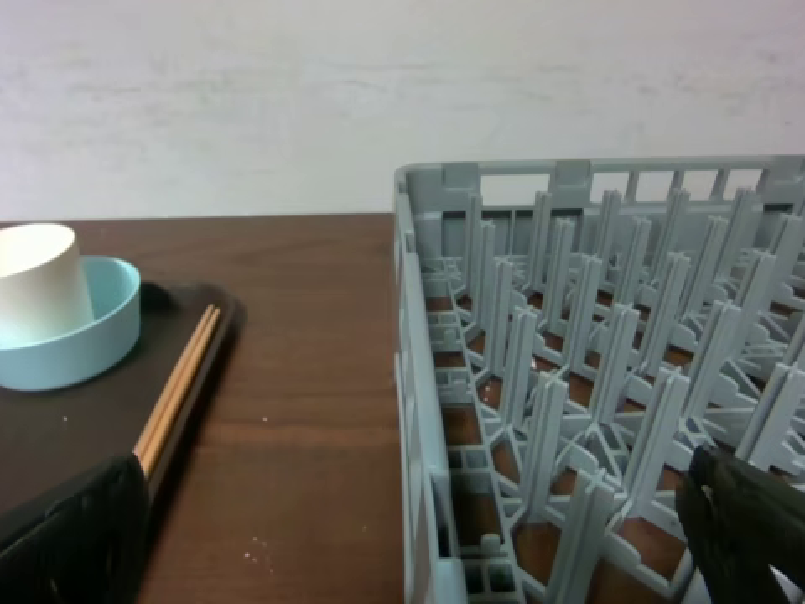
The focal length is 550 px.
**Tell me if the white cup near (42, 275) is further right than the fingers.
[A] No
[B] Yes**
[A] No

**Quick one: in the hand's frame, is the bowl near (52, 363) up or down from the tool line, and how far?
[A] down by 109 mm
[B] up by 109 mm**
[A] down by 109 mm

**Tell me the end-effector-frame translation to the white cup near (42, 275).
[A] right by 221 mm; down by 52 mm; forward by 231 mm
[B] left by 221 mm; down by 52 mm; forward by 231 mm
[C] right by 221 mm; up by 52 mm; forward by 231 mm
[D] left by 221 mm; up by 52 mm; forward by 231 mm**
[B] left by 221 mm; down by 52 mm; forward by 231 mm

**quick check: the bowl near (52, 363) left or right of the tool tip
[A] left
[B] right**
[A] left

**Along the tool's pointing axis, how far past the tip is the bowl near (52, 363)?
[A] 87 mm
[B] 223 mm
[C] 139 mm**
[B] 223 mm

